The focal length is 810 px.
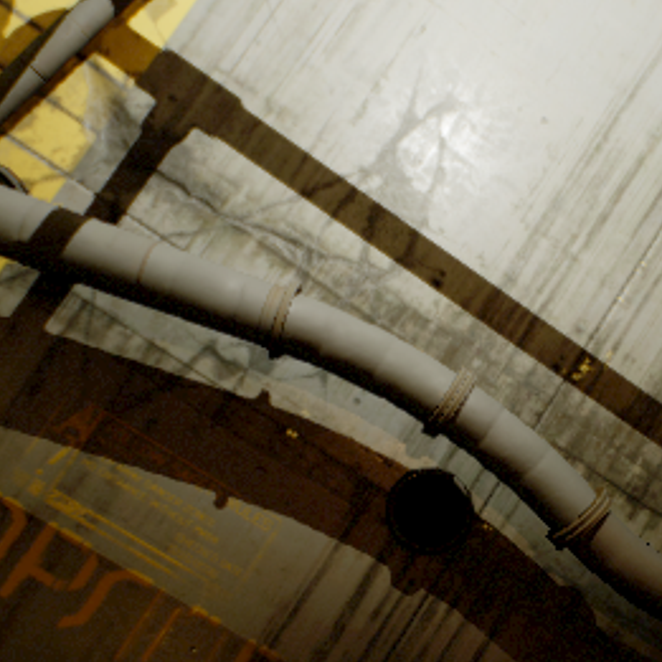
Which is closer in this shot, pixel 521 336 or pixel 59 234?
pixel 59 234

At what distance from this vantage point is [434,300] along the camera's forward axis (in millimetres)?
7924

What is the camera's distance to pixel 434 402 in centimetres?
653

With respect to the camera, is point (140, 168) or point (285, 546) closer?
point (285, 546)

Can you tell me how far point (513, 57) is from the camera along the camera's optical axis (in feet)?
27.4

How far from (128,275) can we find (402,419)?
8.55 feet

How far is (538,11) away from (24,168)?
16.2ft

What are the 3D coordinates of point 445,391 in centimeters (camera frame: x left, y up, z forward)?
(-92, -49, 653)

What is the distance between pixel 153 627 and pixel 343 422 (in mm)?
2514

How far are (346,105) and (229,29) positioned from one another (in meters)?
1.19

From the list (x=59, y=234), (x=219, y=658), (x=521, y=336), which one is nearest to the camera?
(x=59, y=234)

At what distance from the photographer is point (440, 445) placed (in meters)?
7.66

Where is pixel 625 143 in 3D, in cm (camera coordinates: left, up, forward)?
(-294, 185, 817)

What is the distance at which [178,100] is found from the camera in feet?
27.3

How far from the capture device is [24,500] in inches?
302

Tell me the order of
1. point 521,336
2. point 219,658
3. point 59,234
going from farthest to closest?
point 521,336
point 219,658
point 59,234

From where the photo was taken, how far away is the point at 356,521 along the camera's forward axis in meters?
7.54

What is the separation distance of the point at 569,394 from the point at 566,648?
8.21 ft

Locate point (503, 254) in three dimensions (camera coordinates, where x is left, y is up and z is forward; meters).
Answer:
(-1.69, 0.72, 7.99)

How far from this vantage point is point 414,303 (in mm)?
7924

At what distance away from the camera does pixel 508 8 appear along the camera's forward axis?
332 inches

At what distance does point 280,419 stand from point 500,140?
3.41 m
